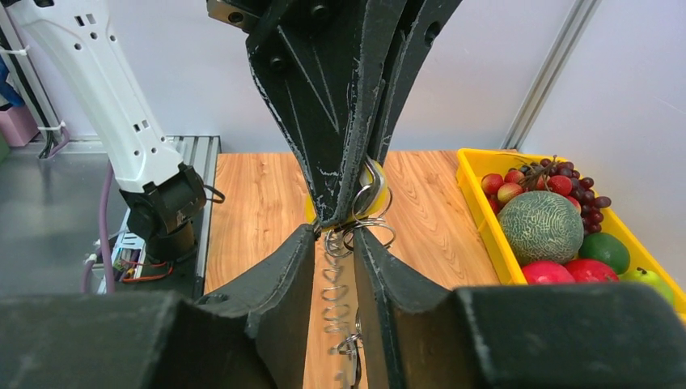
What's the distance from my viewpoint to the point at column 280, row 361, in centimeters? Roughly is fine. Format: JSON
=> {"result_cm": 7}
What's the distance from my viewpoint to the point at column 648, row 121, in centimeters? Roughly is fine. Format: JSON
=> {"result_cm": 59}
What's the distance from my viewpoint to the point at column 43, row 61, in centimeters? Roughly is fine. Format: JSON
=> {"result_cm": 58}
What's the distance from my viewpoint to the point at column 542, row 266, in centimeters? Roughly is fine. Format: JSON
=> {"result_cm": 49}
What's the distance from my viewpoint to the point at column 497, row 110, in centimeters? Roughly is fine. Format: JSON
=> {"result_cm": 83}
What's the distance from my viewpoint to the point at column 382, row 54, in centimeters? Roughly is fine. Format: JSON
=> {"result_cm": 12}
